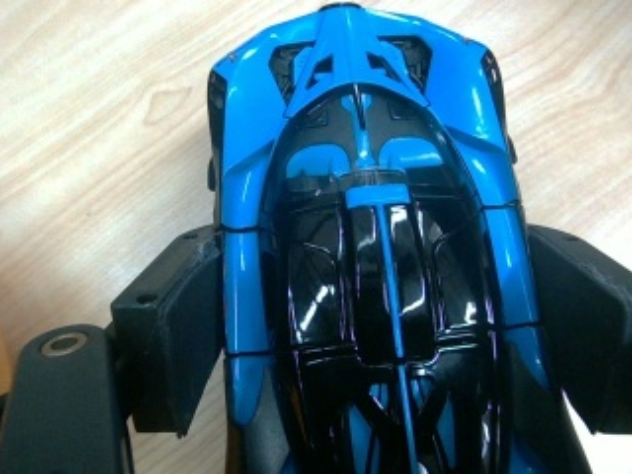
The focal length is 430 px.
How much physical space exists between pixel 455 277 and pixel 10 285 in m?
0.145

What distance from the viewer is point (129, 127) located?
0.161 m

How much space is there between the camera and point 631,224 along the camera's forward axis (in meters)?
0.141

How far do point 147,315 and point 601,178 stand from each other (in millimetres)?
153

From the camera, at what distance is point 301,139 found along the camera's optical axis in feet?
0.286

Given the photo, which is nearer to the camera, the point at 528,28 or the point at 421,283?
the point at 421,283

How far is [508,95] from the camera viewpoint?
157mm

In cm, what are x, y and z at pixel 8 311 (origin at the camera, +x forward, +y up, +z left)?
(14.5, -2.4, 10.1)

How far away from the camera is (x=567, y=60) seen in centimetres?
16.0

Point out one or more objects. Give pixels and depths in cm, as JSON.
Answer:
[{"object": "blue toy car", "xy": [370, 245], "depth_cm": 7.7}]

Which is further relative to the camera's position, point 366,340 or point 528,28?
point 528,28

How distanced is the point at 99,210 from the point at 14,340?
0.162ft

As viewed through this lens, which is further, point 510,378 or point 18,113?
point 18,113

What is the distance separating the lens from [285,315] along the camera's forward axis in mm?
79

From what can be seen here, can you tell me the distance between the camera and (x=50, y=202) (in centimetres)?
15.5

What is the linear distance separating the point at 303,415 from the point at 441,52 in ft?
0.260

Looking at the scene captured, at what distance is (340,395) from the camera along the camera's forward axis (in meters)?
0.074

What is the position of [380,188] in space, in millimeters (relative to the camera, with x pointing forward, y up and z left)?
(81, 9, -12)
